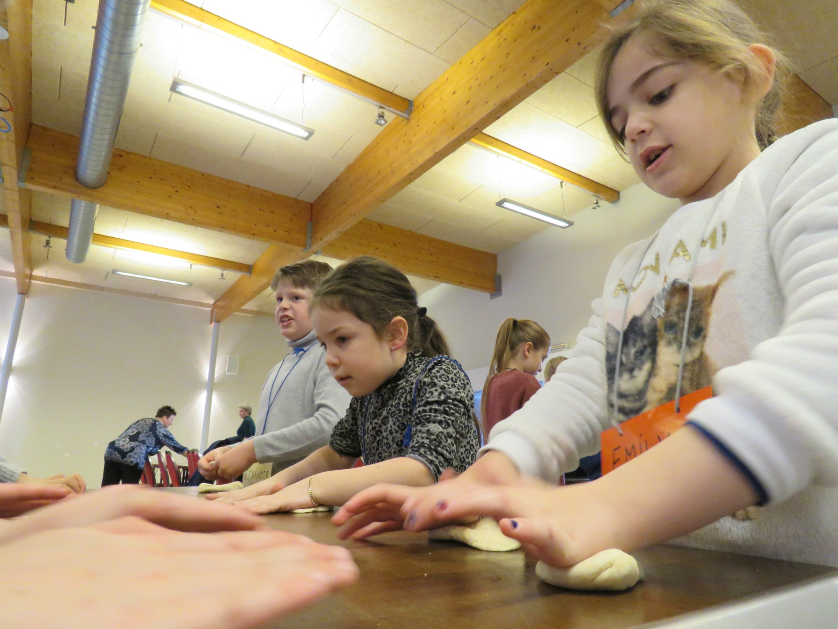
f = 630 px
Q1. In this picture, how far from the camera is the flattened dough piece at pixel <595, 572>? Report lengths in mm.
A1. 433 millimeters.

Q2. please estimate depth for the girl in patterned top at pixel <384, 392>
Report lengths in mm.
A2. 1177 millimeters.

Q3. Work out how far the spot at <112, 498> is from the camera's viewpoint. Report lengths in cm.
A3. 45.0 centimeters.

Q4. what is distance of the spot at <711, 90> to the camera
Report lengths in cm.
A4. 70.5 centimeters.

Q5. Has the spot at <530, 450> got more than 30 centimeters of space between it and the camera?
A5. Yes.

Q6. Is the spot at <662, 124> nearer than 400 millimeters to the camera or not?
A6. No.

